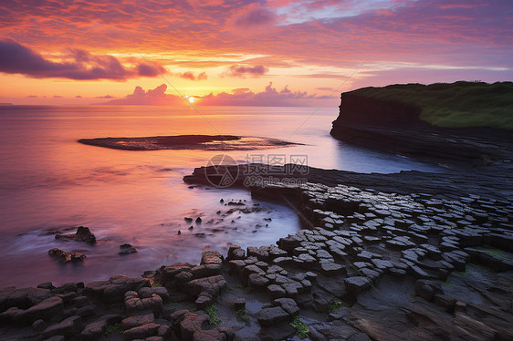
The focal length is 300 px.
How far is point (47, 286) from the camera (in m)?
6.816
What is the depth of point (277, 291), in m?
6.082
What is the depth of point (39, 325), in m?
5.023
